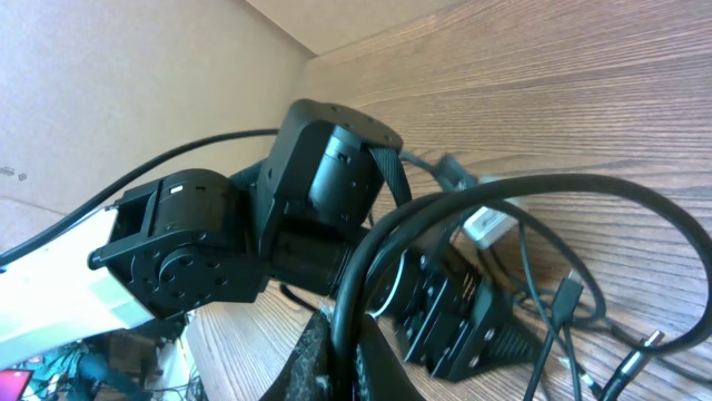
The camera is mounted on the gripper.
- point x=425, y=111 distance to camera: 52.8 cm
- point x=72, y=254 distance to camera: 19.7 cm
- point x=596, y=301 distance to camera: 27.9 cm
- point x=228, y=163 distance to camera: 94.0 cm
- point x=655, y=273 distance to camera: 25.8 cm
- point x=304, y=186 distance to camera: 20.6 cm
